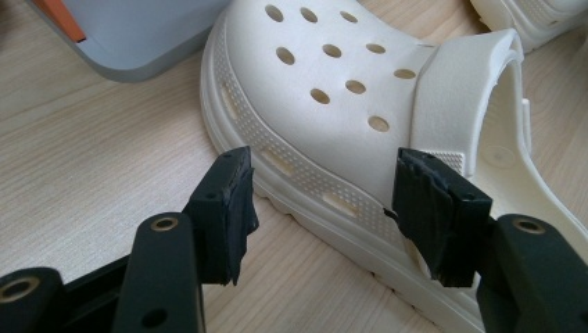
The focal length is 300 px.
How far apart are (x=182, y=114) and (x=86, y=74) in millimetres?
57

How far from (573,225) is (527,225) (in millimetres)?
135

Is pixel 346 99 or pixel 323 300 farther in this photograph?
pixel 323 300

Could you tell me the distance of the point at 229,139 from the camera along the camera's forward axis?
6.08 inches

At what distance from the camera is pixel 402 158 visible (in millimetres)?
94

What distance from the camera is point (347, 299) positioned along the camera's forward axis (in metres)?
0.168

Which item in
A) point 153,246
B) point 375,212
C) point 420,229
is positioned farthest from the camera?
point 375,212

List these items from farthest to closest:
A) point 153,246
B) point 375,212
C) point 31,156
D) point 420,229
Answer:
point 31,156
point 375,212
point 420,229
point 153,246

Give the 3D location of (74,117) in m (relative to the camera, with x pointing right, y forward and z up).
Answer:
(-0.118, 0.160, 0.026)

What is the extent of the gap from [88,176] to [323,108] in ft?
0.406

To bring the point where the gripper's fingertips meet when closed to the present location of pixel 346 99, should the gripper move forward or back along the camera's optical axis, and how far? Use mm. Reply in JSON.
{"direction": "forward", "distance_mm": 22}

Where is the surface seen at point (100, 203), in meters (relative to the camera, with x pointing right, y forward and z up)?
(-0.097, 0.150, -0.018)

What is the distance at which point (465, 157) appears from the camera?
9.1cm

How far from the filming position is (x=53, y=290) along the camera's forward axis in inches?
2.07

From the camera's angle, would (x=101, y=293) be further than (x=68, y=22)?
No

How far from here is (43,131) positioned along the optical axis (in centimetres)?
15.4

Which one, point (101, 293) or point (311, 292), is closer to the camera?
point (101, 293)

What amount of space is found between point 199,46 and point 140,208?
0.109 metres

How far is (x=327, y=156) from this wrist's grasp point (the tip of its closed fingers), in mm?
23

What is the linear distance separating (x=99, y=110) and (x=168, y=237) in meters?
0.137

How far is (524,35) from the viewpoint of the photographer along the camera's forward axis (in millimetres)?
286

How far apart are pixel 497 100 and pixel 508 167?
0.041 metres

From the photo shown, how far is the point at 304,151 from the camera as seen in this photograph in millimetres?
135

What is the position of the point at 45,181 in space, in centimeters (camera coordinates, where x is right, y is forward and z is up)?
(-12.2, 14.7, -0.7)

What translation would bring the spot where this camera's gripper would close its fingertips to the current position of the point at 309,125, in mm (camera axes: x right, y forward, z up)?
(-3, 19, 25)

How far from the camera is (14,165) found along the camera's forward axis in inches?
5.71

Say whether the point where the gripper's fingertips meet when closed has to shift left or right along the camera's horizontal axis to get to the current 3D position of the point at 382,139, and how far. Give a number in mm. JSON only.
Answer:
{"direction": "right", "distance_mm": 27}
